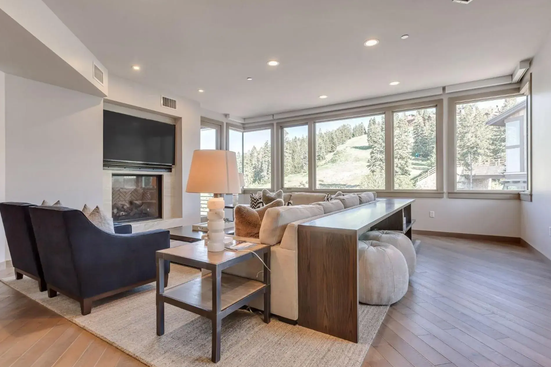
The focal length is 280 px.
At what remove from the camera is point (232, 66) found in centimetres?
392

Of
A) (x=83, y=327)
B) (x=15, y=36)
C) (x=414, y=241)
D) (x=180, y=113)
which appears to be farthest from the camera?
(x=180, y=113)

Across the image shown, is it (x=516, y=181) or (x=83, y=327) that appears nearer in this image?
(x=83, y=327)

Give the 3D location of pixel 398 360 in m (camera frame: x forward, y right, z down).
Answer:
(1.56, 0.69, 0.99)

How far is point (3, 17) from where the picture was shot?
7.09 ft

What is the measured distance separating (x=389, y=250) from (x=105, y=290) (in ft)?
7.61

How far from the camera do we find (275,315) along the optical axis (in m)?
2.06

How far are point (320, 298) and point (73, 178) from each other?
3755 mm

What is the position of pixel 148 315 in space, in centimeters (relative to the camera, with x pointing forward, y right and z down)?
(211, -96, 100)

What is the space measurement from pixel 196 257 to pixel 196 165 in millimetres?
582

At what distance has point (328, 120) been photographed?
6181 millimetres

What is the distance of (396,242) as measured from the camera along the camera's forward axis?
2.81 meters

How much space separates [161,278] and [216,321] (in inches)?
20.0

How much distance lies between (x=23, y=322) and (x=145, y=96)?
12.0 feet

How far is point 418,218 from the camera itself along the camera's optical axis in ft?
17.0

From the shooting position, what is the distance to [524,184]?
169 inches

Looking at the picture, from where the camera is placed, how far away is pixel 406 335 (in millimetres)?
1820

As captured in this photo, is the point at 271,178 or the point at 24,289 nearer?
the point at 24,289

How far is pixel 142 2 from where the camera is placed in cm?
250

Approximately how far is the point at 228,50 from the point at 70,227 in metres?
2.58

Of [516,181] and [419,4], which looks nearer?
[419,4]

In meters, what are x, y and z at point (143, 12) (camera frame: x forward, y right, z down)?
(2.66, -1.25, -1.62)

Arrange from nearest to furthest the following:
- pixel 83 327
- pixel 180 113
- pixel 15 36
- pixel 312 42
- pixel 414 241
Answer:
1. pixel 83 327
2. pixel 15 36
3. pixel 312 42
4. pixel 414 241
5. pixel 180 113
